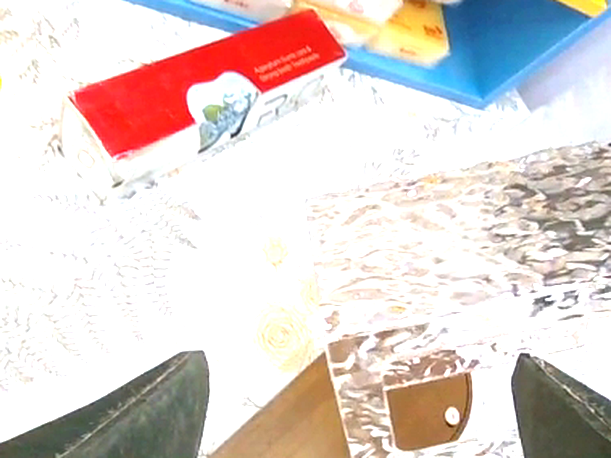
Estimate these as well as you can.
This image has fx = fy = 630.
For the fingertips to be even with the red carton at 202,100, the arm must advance 8.8 inches.
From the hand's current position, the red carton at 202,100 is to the left.
